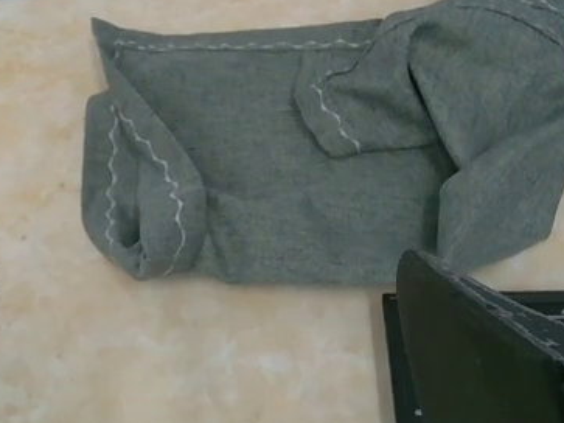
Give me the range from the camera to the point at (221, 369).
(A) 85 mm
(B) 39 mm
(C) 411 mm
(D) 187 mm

C

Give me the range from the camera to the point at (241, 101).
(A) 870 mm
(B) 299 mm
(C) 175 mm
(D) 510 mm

D

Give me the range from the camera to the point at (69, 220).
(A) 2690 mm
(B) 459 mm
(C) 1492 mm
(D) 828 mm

B

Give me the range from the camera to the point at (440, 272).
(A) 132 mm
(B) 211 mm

A

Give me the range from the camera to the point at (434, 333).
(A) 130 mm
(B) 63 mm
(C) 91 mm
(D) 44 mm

A

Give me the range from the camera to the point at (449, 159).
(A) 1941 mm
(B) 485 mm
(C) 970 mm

B

